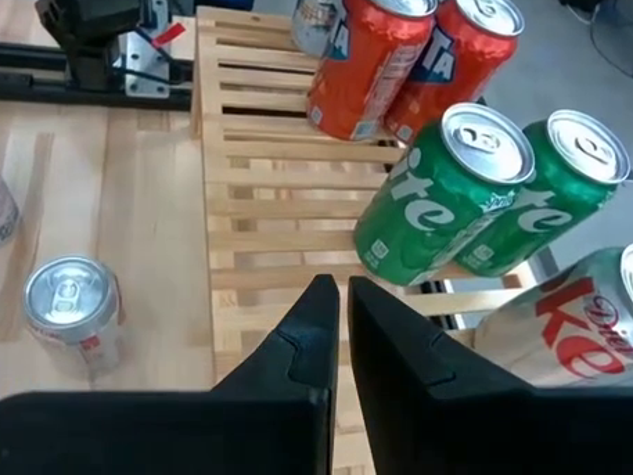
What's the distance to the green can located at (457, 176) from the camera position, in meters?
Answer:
Approx. 0.224 m
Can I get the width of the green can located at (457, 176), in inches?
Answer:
Approx. 2.2 in
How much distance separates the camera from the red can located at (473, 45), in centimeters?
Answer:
Approx. 30.3 cm
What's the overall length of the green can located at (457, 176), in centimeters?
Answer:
Approx. 12.7 cm
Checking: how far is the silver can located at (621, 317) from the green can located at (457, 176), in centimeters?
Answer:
Approx. 9.9 cm
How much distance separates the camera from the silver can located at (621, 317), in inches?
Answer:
Approx. 8.2 in
